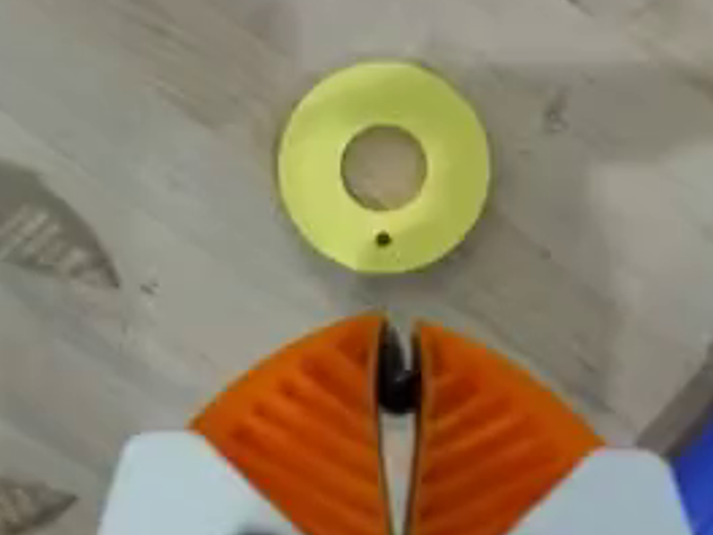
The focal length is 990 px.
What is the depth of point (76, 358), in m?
0.444
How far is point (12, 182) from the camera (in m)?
0.430
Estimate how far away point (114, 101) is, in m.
0.423
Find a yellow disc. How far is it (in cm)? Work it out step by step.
Pixel: (376, 93)
Endpoints: (279, 167), (490, 167)
Size in pixels = 490 - 279 = 211 px
Actual size ≈ 8.8 cm
Depth = focal length · actual size / size in pixels = 990 · 8.8 / 211 = 41.3 cm
